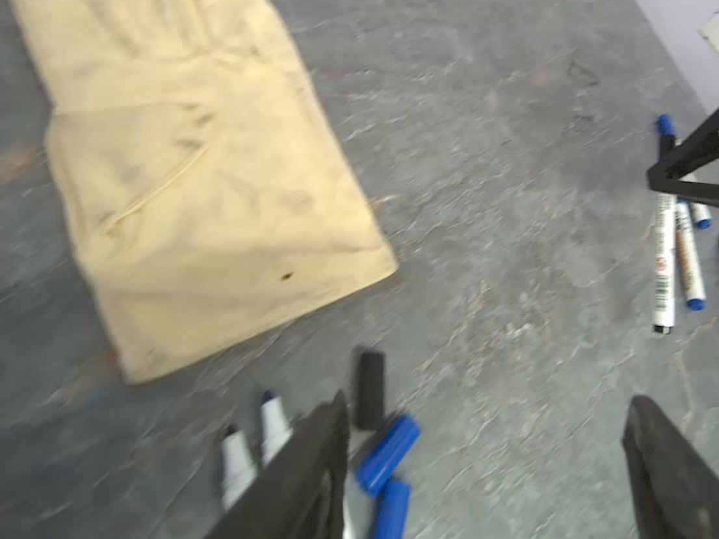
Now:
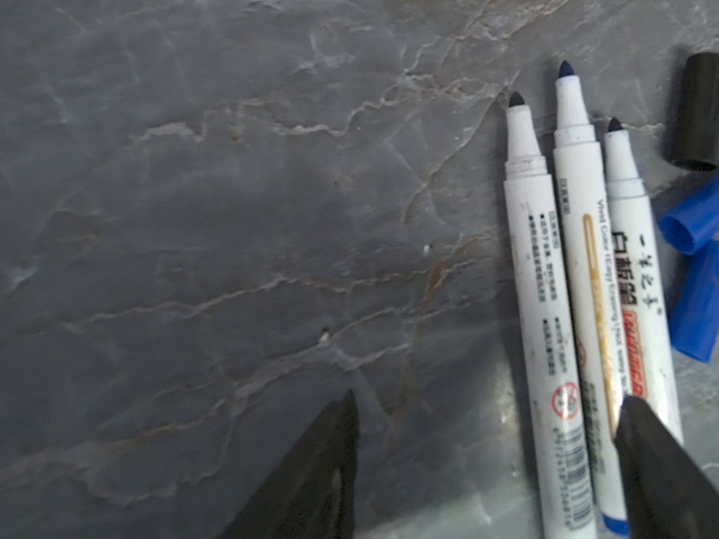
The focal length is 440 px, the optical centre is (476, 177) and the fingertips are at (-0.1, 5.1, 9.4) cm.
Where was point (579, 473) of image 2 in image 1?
out of view
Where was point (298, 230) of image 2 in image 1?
out of view
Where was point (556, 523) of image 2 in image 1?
out of view
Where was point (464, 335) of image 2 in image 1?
out of view
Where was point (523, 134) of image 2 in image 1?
[235, 455]
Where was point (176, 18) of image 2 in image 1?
out of view
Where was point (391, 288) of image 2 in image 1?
out of view
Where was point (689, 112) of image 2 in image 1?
[364, 394]
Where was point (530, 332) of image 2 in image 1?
out of view
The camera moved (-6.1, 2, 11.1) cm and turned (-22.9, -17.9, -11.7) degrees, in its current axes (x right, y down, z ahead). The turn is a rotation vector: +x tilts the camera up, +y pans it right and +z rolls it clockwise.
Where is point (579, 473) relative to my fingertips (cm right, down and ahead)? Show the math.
Same point in image 1: out of view, so can't triangulate
Depth by eye ≈ 11.8 cm
Right of the camera ≈ 2.8 cm
Down from the camera ≈ 7.4 cm
From the fingertips = (right, down, depth) - fingertips = (2.8, 7.4, 11.8) - (-0.1, 5.1, 9.4) = (2.9, 2.3, 2.4) cm
Would the fingertips close on that exact spot? no
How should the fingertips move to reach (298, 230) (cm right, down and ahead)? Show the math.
Same point in image 1: out of view, so can't triangulate
Depth by eye ≈ 11.5 cm
Right of the camera = (x - centre x) × depth / focal length = (298 - 476) × 11.5 / 440 = -4.7 cm
Down from the camera = (y - centre y) × depth / focal length = (230 - 177) × 11.5 / 440 = 1.4 cm
From the fingertips = (right, down, depth) - fingertips = (-4.7, 1.4, 11.5) - (-0.1, 5.1, 9.4) = (-4.6, -3.7, 2.1) cm
Would the fingertips close on that exact spot? no
